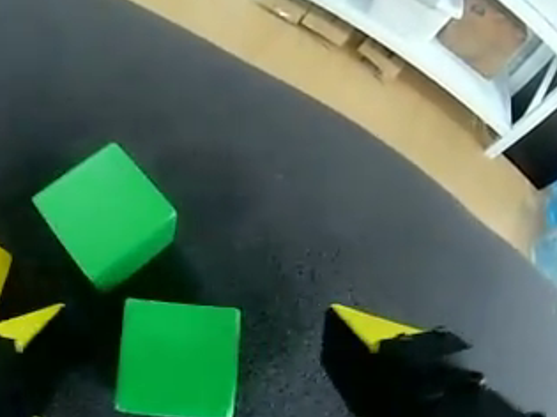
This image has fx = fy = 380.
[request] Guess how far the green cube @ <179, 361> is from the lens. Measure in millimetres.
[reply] 81 millimetres
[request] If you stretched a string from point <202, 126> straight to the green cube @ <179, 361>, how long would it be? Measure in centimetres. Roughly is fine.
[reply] 9 centimetres
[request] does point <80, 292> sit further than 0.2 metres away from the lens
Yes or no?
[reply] no
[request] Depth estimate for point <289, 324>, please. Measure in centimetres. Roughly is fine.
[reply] 12 centimetres
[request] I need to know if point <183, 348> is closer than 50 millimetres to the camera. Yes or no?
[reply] no
